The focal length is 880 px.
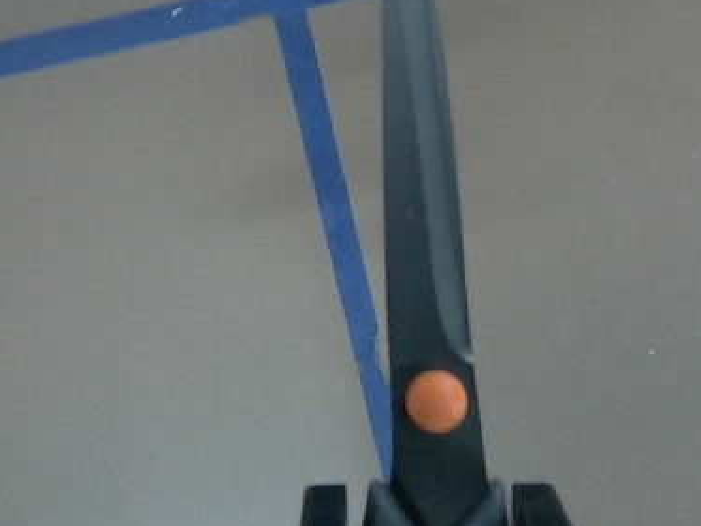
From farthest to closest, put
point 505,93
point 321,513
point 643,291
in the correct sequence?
1. point 643,291
2. point 505,93
3. point 321,513

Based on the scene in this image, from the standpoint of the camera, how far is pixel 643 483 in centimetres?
30.6

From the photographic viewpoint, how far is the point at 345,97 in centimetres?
26.2

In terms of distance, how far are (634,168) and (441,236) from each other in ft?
0.498

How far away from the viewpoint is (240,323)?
278 millimetres

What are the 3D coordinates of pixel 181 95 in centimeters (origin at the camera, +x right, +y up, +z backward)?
(-5.0, 5.0, -25.8)

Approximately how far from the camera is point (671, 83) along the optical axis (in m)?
0.270

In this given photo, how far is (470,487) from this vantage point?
0.148 meters

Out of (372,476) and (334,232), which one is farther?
(372,476)

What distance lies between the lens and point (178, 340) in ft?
0.912

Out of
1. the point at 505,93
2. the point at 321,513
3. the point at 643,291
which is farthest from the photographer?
the point at 643,291

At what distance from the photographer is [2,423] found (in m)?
0.280

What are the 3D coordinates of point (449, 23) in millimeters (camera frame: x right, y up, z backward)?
(30, 72, -259)

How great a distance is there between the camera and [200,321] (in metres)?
0.277

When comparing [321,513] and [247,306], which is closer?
[321,513]

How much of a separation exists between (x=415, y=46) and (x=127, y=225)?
146mm

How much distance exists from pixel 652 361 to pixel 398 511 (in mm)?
173

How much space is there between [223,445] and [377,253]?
0.266ft

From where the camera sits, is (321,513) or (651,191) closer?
(321,513)

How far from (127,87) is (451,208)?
143mm

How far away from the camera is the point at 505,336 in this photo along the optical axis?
0.287m

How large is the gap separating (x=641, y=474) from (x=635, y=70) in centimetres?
13.8

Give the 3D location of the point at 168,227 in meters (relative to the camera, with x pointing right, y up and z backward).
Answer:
(-0.056, 0.011, -0.268)
